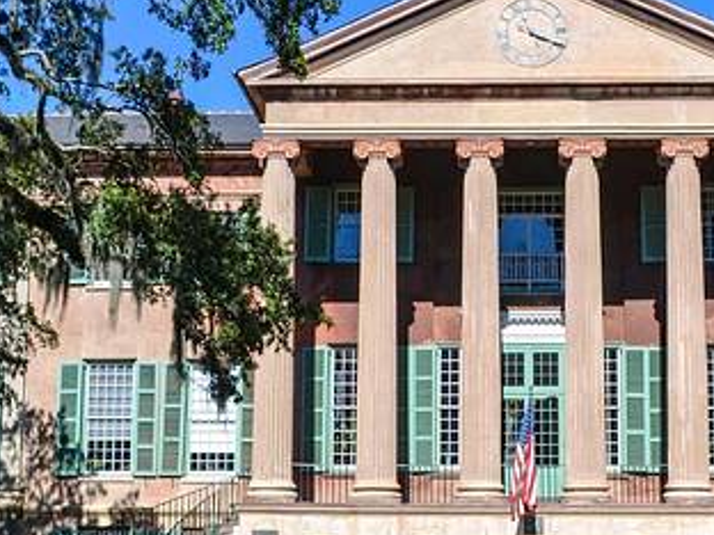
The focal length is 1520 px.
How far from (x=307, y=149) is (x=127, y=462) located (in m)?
7.46

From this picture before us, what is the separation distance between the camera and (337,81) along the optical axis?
1158 inches

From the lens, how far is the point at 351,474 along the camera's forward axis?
30.3 m

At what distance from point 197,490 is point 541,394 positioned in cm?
718

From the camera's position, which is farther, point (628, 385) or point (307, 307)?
point (628, 385)

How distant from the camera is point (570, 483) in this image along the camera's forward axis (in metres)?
27.8

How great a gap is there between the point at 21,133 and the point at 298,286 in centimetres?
1568

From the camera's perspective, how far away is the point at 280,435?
2862 centimetres

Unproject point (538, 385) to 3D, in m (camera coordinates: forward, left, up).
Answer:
(30.75, -3.70, -2.41)

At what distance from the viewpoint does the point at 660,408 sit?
30.2 meters

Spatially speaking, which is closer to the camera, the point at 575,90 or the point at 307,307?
the point at 307,307

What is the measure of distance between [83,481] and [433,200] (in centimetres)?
913

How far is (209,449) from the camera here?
31457 mm

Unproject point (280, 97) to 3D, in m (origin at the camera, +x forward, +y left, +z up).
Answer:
(29.72, 1.46, 3.30)

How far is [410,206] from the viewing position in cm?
3154

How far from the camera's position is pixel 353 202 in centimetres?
3184

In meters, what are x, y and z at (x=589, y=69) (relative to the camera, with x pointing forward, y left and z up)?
(29.06, -4.48, 3.84)

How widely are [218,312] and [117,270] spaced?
1265mm

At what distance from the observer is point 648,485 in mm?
29707

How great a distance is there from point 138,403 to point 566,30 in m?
11.5
